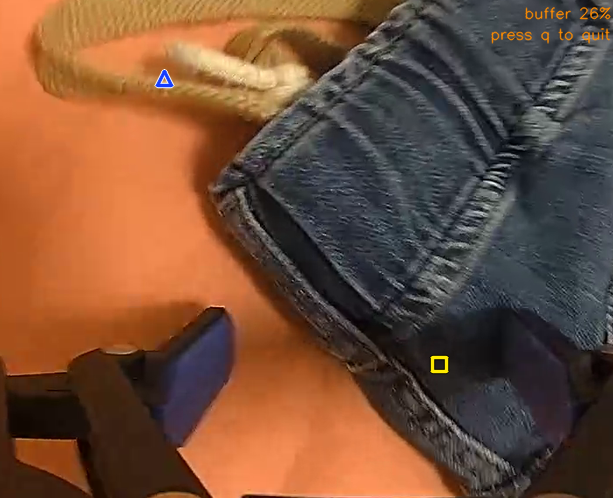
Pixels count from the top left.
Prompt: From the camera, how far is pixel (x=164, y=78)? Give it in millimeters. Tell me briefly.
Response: Estimated at 169 mm.

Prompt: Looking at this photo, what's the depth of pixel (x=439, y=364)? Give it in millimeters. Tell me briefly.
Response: Maybe 154 mm.

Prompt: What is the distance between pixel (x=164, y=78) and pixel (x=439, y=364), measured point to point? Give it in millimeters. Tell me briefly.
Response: ~103 mm

